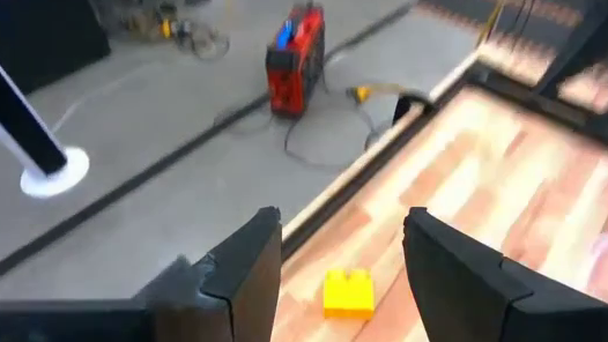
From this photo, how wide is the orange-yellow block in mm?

Maybe 61 mm.

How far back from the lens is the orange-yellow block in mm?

Maybe 476 mm.

